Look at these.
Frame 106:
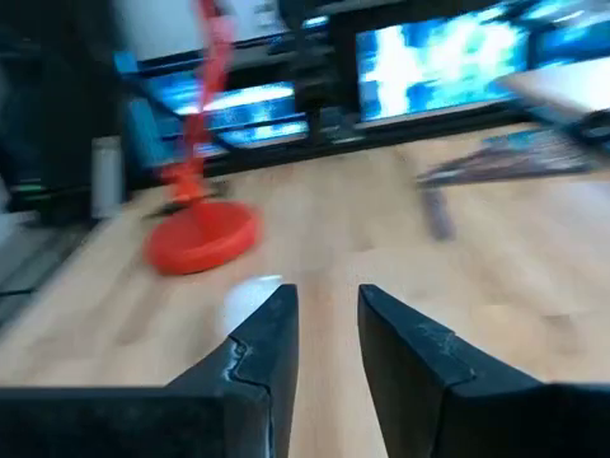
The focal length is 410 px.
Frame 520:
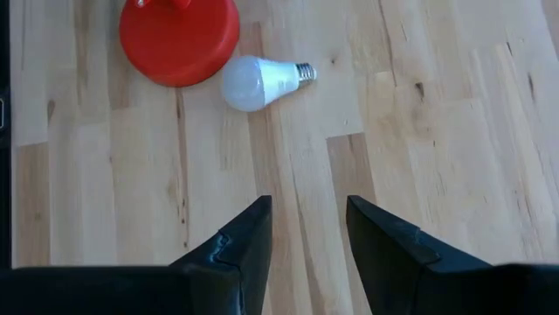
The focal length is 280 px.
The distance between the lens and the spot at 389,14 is thirteen inches.
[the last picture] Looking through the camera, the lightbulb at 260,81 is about eleven inches away.
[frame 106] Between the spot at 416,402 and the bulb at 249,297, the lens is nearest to the spot at 416,402.
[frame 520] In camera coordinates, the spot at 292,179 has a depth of thirteen inches.
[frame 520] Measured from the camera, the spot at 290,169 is thirteen inches away.
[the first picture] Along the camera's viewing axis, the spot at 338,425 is ten inches out.
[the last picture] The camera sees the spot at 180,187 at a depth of thirteen inches.
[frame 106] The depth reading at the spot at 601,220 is sixteen inches.
